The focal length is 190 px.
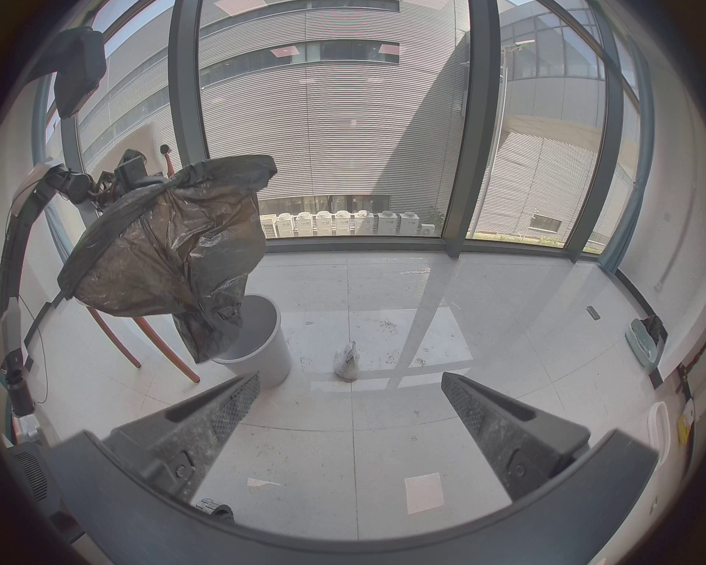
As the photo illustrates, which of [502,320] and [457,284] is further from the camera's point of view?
[457,284]

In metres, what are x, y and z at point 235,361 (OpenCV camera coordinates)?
(-0.267, 0.179, 0.376)

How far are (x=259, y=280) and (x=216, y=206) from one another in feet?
2.396

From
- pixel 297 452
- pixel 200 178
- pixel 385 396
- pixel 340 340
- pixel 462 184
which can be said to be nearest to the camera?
pixel 200 178

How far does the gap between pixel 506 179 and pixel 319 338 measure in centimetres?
134.0

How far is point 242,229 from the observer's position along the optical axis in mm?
286

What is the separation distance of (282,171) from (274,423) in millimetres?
1072

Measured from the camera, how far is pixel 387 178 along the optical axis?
3.019ft

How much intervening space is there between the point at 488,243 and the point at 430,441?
121.2 cm

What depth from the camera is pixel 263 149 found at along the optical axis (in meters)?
0.782

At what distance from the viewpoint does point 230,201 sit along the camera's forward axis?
0.261m

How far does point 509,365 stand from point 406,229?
885 mm

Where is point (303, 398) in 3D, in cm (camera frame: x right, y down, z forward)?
(-14.9, 35.2, 52.1)

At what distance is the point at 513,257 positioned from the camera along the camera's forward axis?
3.538ft

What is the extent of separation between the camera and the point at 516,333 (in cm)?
65.3

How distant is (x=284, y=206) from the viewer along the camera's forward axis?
99.1 centimetres

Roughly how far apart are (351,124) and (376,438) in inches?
47.63

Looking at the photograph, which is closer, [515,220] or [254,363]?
[254,363]

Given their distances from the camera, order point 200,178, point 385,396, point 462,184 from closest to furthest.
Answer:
1. point 200,178
2. point 385,396
3. point 462,184

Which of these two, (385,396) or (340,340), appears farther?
(340,340)

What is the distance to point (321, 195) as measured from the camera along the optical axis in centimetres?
96.7

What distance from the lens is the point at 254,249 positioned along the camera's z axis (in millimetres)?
311

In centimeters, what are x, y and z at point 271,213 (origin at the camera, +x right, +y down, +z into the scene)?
(-46.9, -39.4, 100.9)
